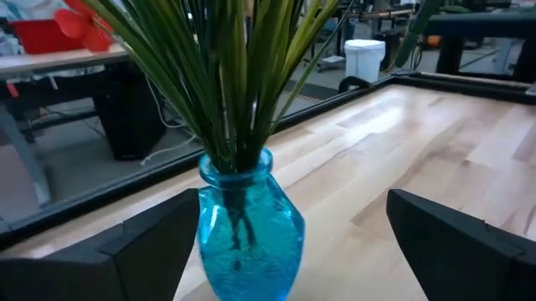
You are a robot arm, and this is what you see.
The fingertips will meet the blue vase near (249, 226) after a gripper-frame move of 0.022 metres to the left, 0.040 metres down and 0.039 metres forward.
